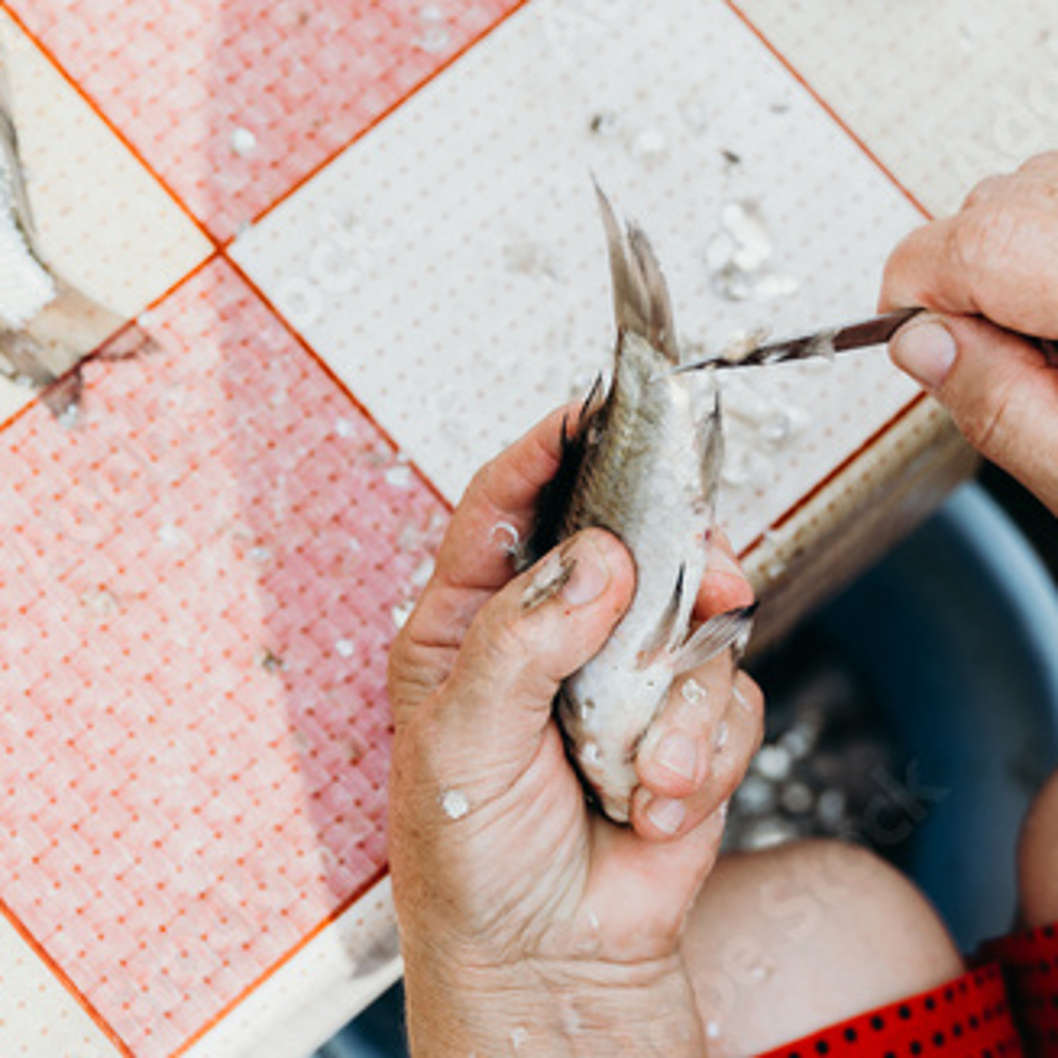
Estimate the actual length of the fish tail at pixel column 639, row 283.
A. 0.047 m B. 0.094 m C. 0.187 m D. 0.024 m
A
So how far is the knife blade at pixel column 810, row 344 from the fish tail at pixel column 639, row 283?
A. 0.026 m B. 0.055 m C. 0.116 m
B
